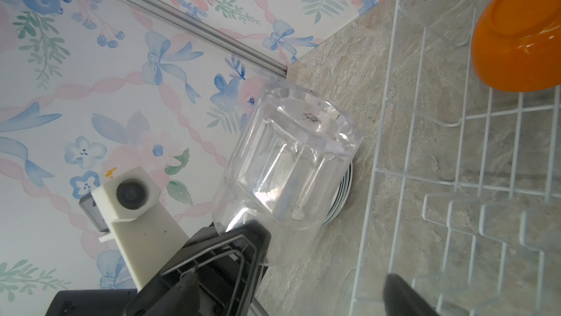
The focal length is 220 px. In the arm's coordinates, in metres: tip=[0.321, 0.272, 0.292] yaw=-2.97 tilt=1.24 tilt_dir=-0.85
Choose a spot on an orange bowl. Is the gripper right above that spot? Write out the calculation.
Orange bowl: pixel (553, 25)
Going straight down, the gripper lands at: (510, 281)
Offset right in the picture ≈ 0.113 m
Offset up in the picture ≈ 0.182 m
Picture right, in the arm's axes = (cos(yaw), sin(yaw)) = (cos(-2.97), sin(-2.97)) = (-0.985, -0.171)
Picture up, in the arm's axes = (-sin(yaw), cos(yaw)) = (0.171, -0.985)
Move = offset right × picture right + offset up × picture up = 0.113 × (-0.985, -0.171) + 0.182 × (0.171, -0.985) = (-0.080, -0.199) m
Goal = tip + move = (0.321, 0.272) + (-0.080, -0.199) = (0.241, 0.073) m
Distance to move = √((-0.080)² + (-0.199)²) = 0.214 m
Lined up (within 0.02 m)? 0.214 ≥ 0.02, so no
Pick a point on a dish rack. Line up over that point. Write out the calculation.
Dish rack: pixel (497, 214)
Going straight down, the gripper lands at: (510, 281)
Offset right in the picture ≈ 0.011 m (measured parallel to the ground, though from here the point appears left of the landing spot)
Offset up in the picture ≈ 0.062 m
Picture right, in the arm's axes = (cos(yaw), sin(yaw)) = (cos(-2.97), sin(-2.97)) = (-0.985, -0.171)
Picture up, in the arm's axes = (-sin(yaw), cos(yaw)) = (0.171, -0.985)
Move = offset right × picture right + offset up × picture up = 0.011 × (-0.985, -0.171) + 0.062 × (0.171, -0.985) = (0.000, -0.063) m
Goal = tip + move = (0.321, 0.272) + (0.000, -0.063) = (0.321, 0.209) m
Distance to move = √(0.000² + (-0.063)²) = 0.063 m
Already lined up (within 0.02 m)? 0.063 ≥ 0.02, so no
